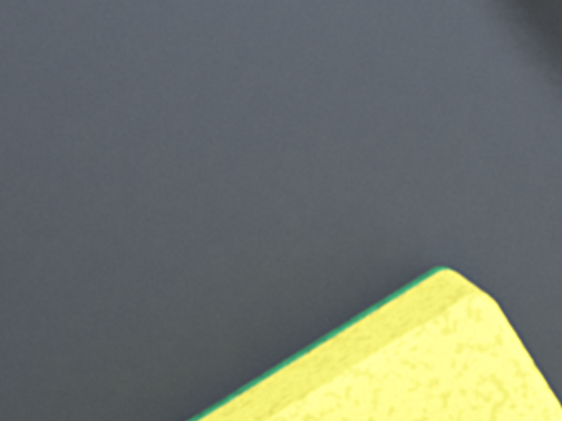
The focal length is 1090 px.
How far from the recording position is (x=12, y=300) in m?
0.207

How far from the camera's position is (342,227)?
20.6 centimetres

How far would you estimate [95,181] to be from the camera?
0.206m

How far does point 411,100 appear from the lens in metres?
0.205

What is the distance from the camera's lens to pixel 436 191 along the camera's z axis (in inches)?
8.10
